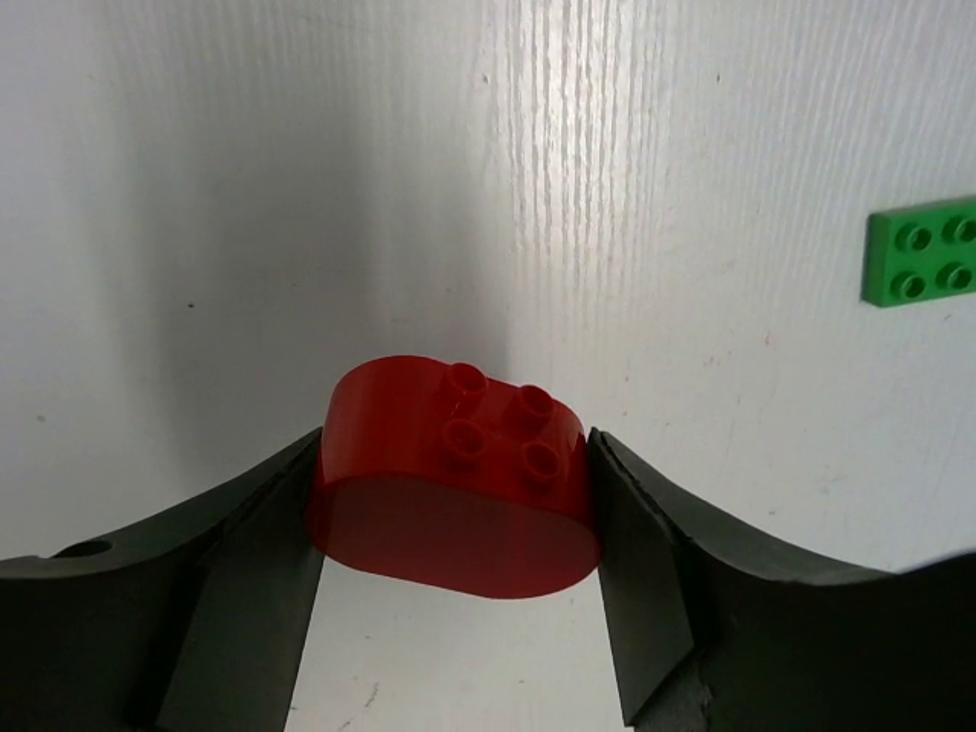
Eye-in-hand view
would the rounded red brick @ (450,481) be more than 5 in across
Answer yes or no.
no

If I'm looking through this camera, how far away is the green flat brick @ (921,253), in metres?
roughly 0.195 m

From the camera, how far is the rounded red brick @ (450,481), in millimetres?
roughly 108 mm

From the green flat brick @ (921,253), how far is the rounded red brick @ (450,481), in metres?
roughly 0.183 m

